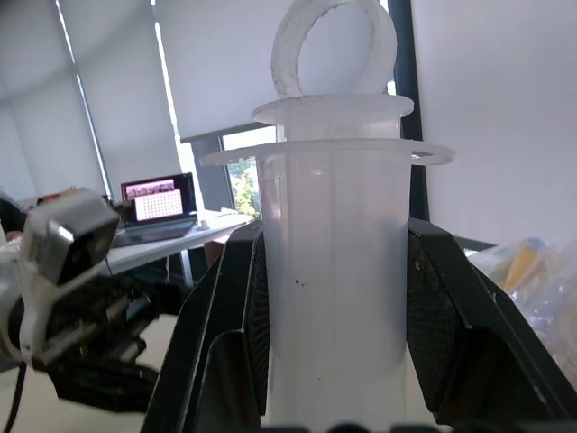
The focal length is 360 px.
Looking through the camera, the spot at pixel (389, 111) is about 3 inches away.
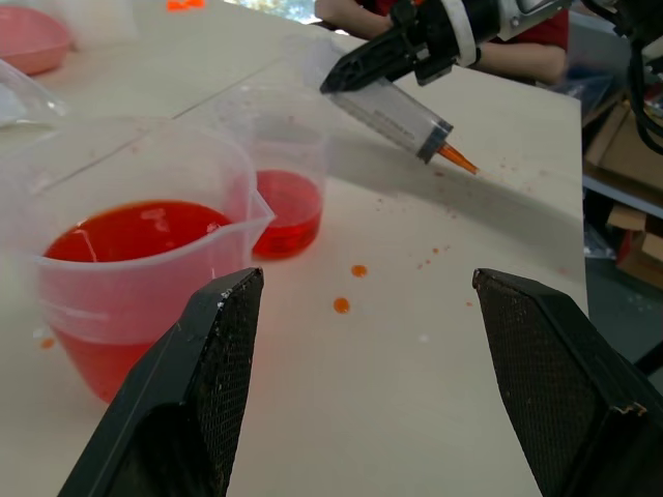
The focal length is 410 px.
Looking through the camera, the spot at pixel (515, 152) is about 17 inches away.
